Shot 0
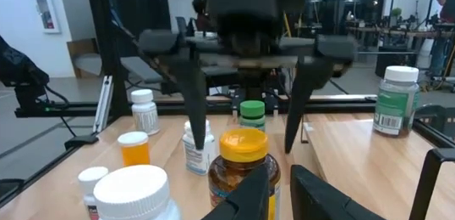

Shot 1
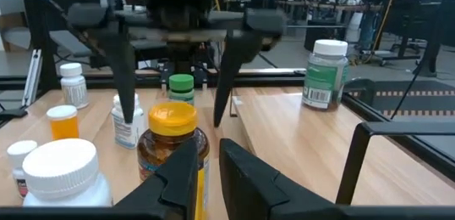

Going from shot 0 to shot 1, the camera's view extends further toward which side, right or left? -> right
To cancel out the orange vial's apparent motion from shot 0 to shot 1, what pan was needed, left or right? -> left
